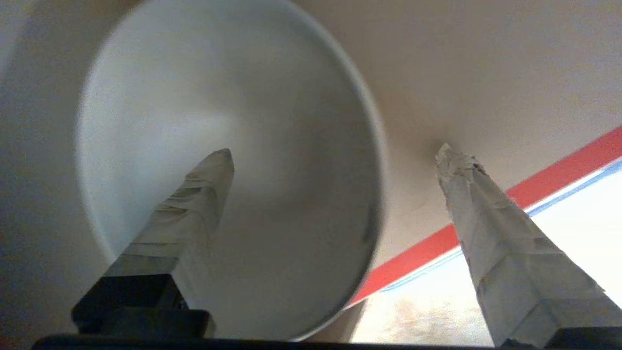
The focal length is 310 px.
Pixel 386,301 — depth? Tell me briefly.
Answer:
Somewhere near 0.642 m.
Camera distance of pixel 441,334? Tell me briefly.
Answer:
The depth is 0.628 m.
How far does the camera sit from pixel 467,304? Tell me briefly.
Answer:
0.597 m.
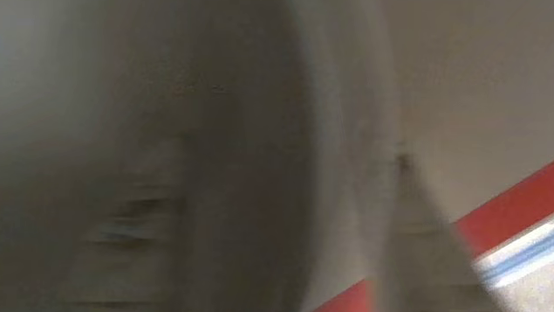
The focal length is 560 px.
Pixel 476,145 — depth? Tell me briefly.
Answer:
Somewhere near 0.119 m.
Camera distance of pixel 479,174? Tell me briefly.
Answer:
The depth is 0.121 m.
How far does the camera sit from pixel 491,98? Tell me briefly.
Answer:
0.116 m.
